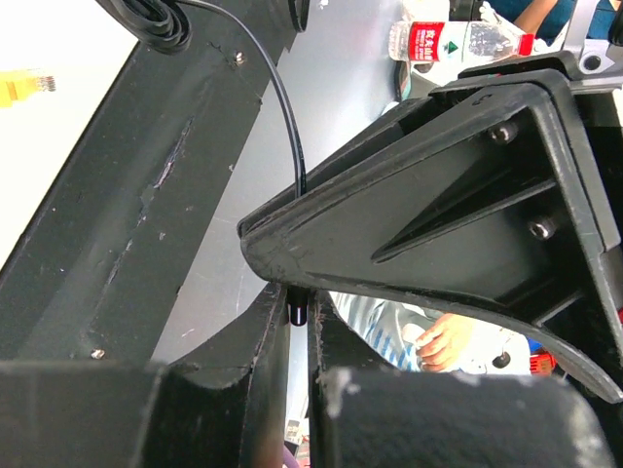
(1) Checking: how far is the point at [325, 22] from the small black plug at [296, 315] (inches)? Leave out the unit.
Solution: 17.2
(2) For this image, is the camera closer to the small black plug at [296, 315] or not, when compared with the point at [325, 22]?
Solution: Yes.
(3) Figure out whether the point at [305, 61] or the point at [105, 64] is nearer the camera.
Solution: point at [105, 64]
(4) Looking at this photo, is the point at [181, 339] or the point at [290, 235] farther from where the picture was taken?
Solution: point at [181, 339]
